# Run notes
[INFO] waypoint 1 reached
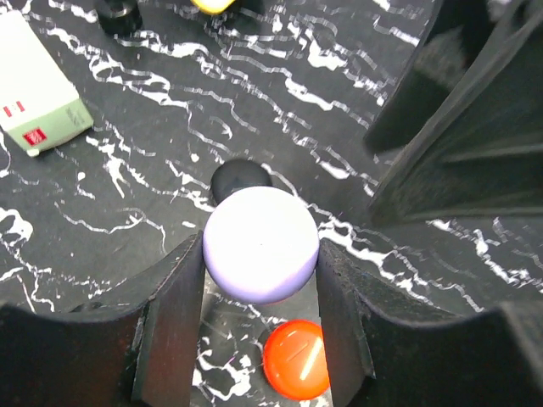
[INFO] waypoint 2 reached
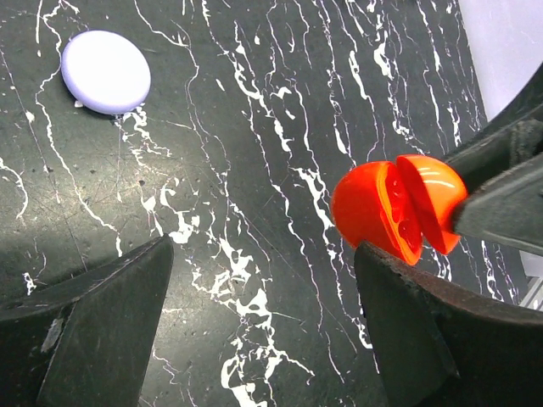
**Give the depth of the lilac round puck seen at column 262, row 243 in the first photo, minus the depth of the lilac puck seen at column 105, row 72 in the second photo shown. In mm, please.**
-62 mm

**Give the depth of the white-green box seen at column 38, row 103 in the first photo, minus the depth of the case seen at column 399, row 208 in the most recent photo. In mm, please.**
105 mm

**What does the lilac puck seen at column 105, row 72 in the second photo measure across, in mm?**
Approximately 49 mm

